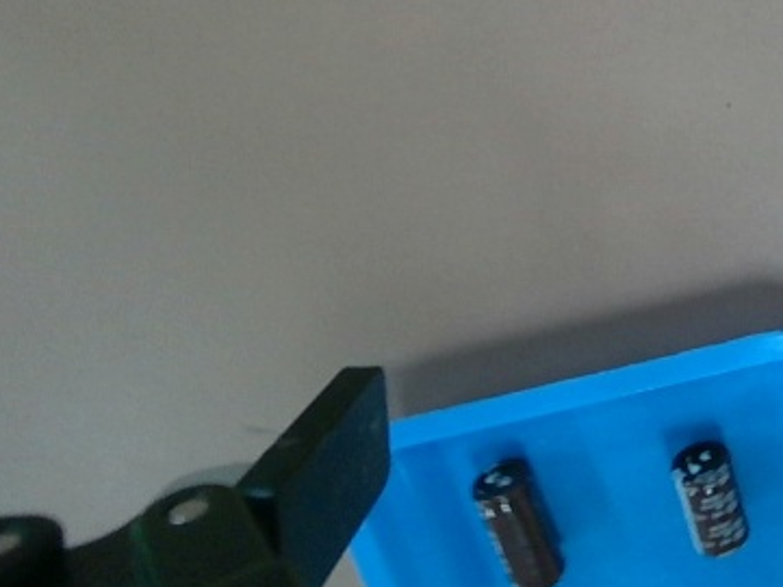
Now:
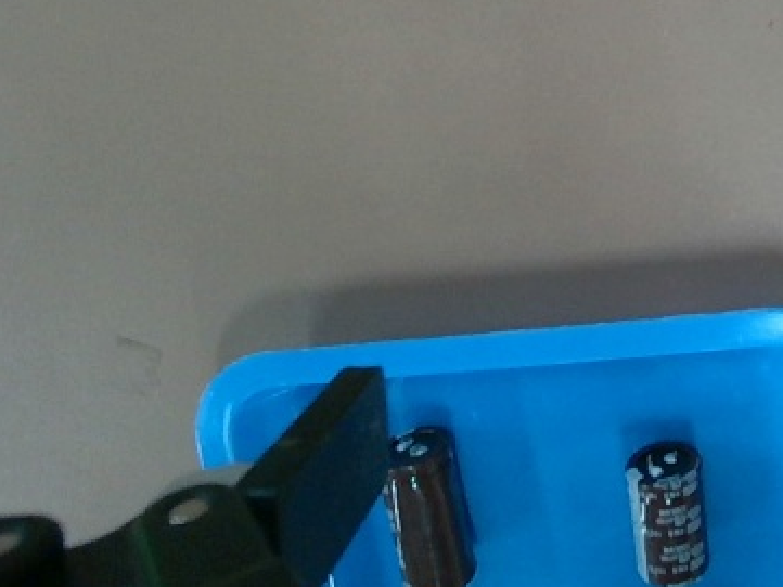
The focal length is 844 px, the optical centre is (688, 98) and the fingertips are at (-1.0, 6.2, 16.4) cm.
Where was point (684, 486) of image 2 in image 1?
[719, 477]
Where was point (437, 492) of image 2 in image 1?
[525, 512]
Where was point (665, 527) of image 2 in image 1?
[709, 511]
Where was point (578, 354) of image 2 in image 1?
[617, 392]
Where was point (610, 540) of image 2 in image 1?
[670, 529]
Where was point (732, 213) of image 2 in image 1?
[724, 252]
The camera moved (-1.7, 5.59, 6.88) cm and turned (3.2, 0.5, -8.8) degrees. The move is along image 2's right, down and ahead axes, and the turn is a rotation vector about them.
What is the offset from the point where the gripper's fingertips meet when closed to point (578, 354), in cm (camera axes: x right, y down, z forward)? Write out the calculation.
Match in image 1: (617, 392)
Lens distortion: small
With the camera's turn undone = (617, 392) rotated by (-3.2, -0.5, 8.8) degrees = (559, 431)
Disparity in y = 431 - 354 = 77 px
Pixels from centre = 431 - 98 = 333 px
Depth = (focal length · move down - pixels from centre · move ahead) / disparity = (844 · 5.59 - 333 · 6.88) / 77 = (4717.96 - 2291.04) / 77 = 2426.92 / 77 = 31.5 cm
Right of the camera = (x - centre x) · depth / focal length = (578 - 688) · 31.5 / 844 = -4.1 cm
Down from the camera = (y - centre y) · depth / focal length = (354 - 98) · 31.5 / 844 = 9.6 cm
Offset = (right, down, depth) - fingertips = (-4.1, 9.6, 31.5) - (-1.0, 6.2, 16.4) = (-3.1, 3.4, 15.1) cm
Would the fingertips close on that exact spot? no
